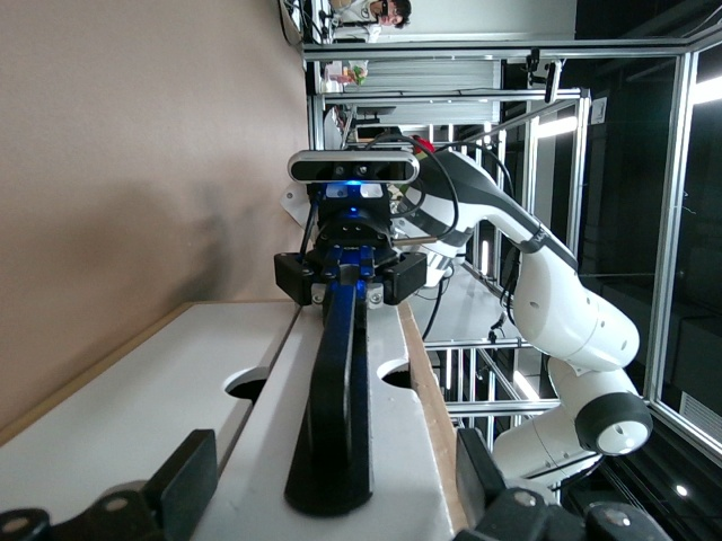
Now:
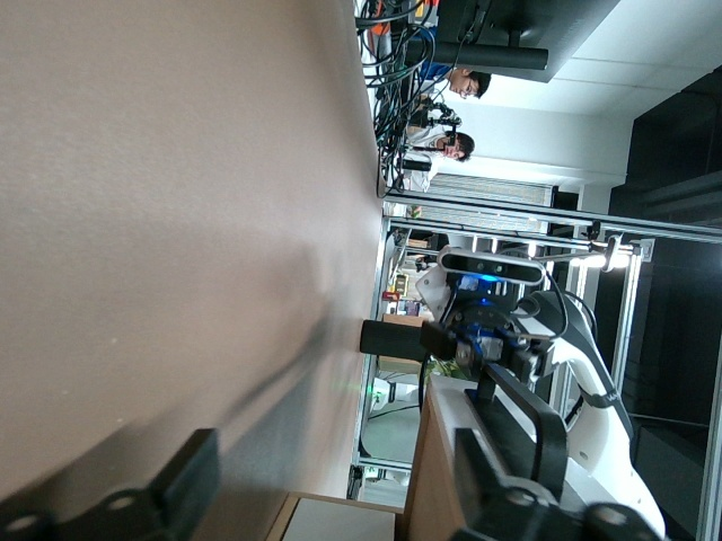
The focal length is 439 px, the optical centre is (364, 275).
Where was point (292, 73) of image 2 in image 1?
out of view
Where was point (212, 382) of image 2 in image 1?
out of view
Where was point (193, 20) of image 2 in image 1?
out of view
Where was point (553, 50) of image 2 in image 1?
out of view
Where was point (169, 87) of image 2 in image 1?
out of view
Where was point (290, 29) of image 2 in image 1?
out of view
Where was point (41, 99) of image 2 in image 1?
out of view
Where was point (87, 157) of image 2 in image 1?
out of view
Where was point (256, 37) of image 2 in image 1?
out of view
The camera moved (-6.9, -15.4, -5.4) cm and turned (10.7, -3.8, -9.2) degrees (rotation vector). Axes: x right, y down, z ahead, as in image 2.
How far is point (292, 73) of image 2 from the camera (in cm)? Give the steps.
In image 1: out of view, so can't triangulate
Depth by eye ~ 28.4 cm
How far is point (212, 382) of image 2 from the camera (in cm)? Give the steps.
In image 1: out of view, so can't triangulate
Depth by eye ~ 21.8 cm
